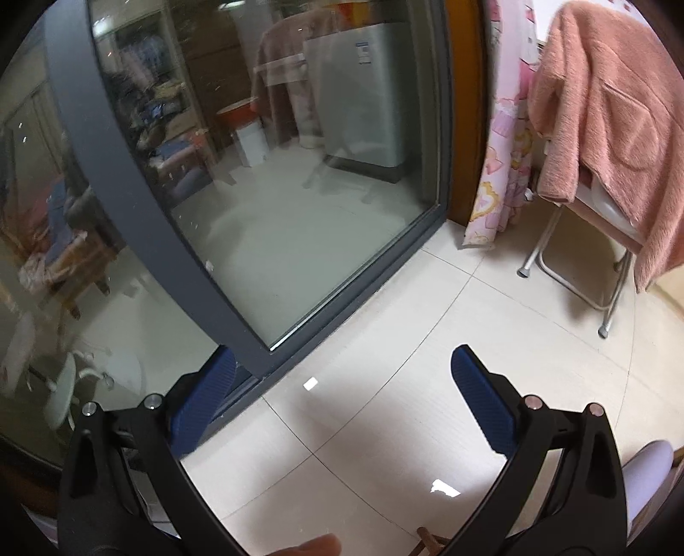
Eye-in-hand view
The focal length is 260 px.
Q1. How far is the spot at [402, 262] away from the spot at [293, 258] in centimeters? A rough figure will do. Don't use digits.
A1. Forty-seven centimetres

Q2. distance from camera to the spot at [293, 258] in centimeters? A rough figure will do. Don't use digits.
A2. Fifty-nine centimetres

Q3. Between the spot at [431, 445] and the spot at [389, 261], which is at greater depth?
A3. The spot at [389, 261]

Q4. When you look at this photo, can you tell me which of the two, the spot at [375, 423] or the spot at [515, 206], is positioned farther away from the camera that took it?
A4. The spot at [515, 206]

Q5. what's the real distance the spot at [431, 445] to the spot at [515, 206]
Answer in centimeters. A rough figure will do. Don't use digits.
A5. Ninety-five centimetres

Q6. Which would the camera see as farther away: the spot at [338, 374] or the spot at [402, 262]?
A6. The spot at [402, 262]

Q7. how far between the spot at [338, 374] and the spot at [389, 261]
Answer in centimeters. A rough figure will do. Don't use digits.
A7. Forty centimetres

